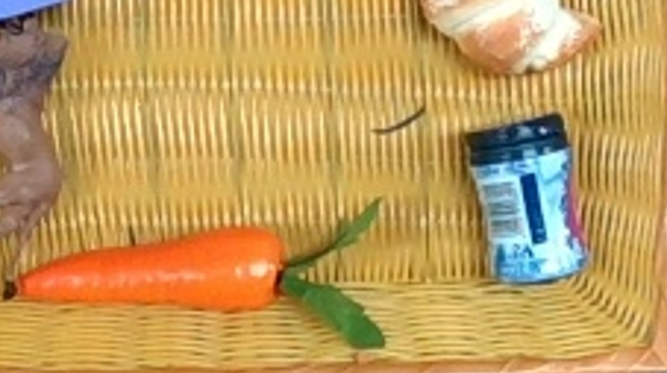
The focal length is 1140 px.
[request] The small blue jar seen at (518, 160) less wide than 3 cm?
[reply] No
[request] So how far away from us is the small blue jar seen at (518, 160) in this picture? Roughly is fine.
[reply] Maybe 54 cm.
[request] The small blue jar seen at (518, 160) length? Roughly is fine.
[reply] I'd guess 8 cm.
